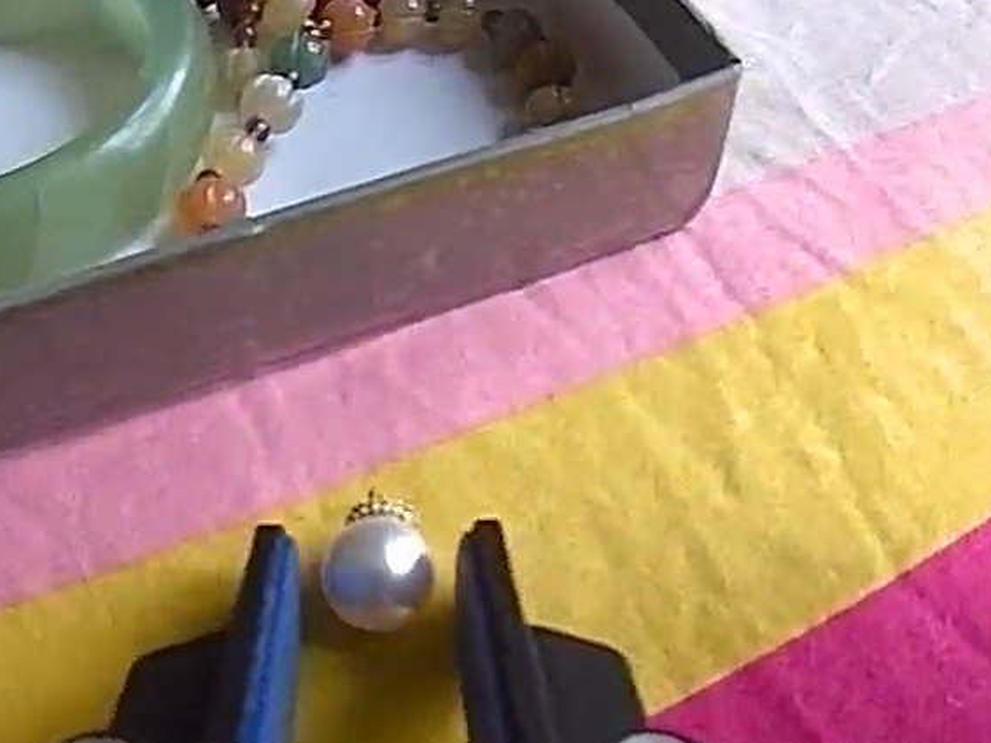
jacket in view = false
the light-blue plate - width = not found
